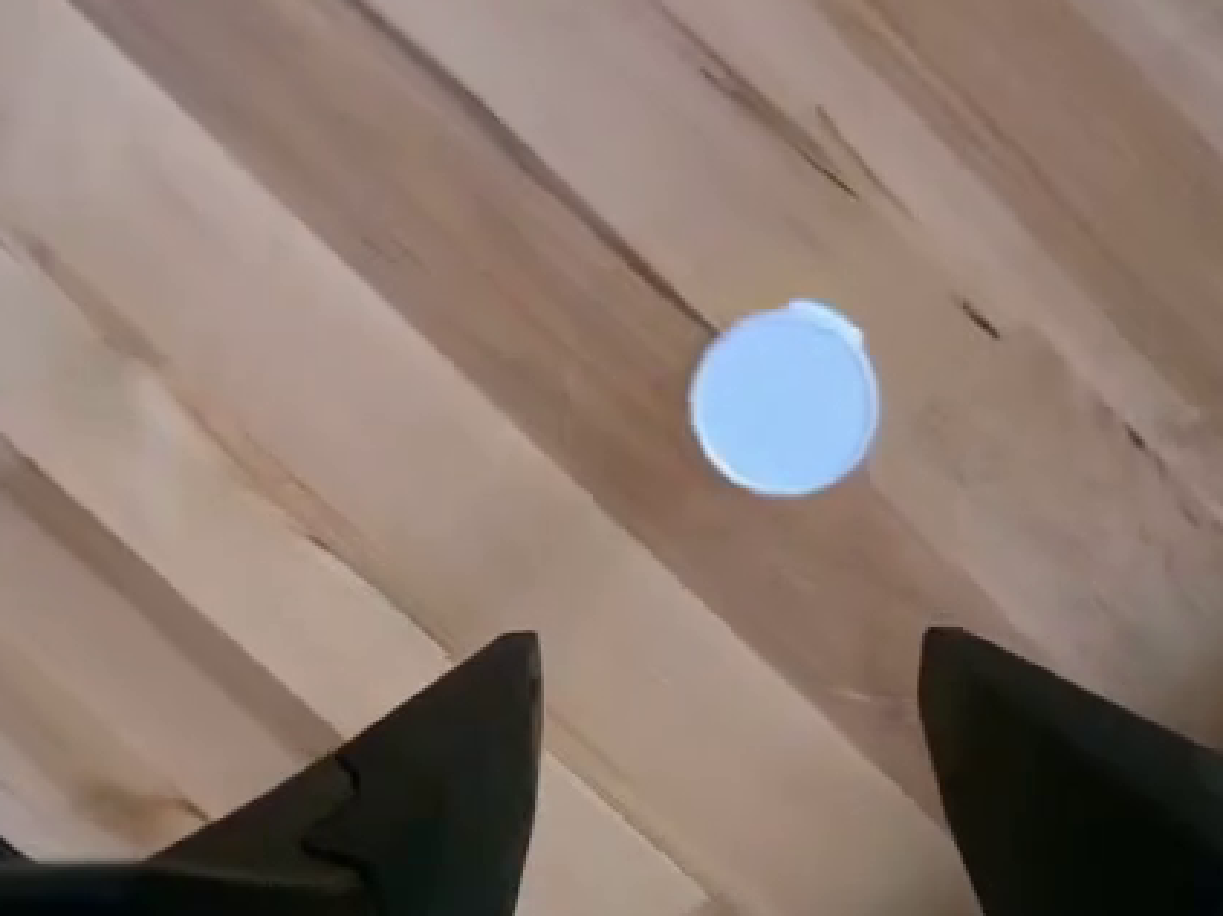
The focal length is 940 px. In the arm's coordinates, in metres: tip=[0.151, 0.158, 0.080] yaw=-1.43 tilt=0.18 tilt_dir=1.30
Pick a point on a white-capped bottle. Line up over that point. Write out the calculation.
White-capped bottle: at (784, 400)
Where the gripper would land: (781, 469)
Error right in the image: about 0.002 m
Error up in the image: about 0.025 m
Image right, in the arm's axes = (cos(yaw), sin(yaw)) = (cos(-1.43), sin(-1.43)) = (0.140, -0.990)
Image up, in the arm's axes = (-sin(yaw), cos(yaw)) = (0.990, 0.140)
Move = error right * image right + error up * image up = 0.002 * (0.140, -0.990) + 0.025 * (0.990, 0.140) = (0.025, 0.002) m
Target = tip + move = (0.151, 0.158) + (0.025, 0.002) = (0.176, 0.160) m
Distance to move = sqrt(0.025^2 + 0.002^2) = 0.025 m
Lined up to begin with (within 0.02 m)? 0.025 >= 0.02, so no
